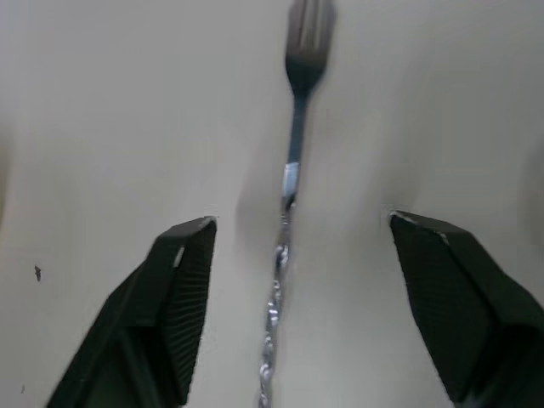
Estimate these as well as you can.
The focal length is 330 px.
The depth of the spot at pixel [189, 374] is 7.3 centimetres.
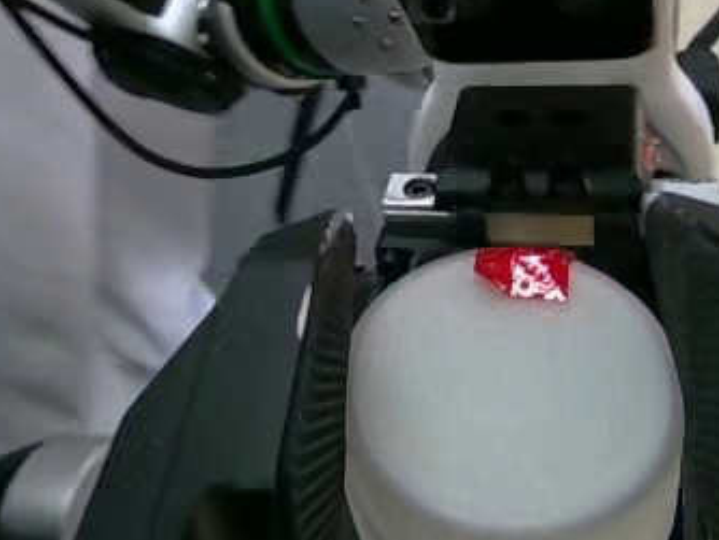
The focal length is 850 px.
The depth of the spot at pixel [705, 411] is 8.7 centimetres.
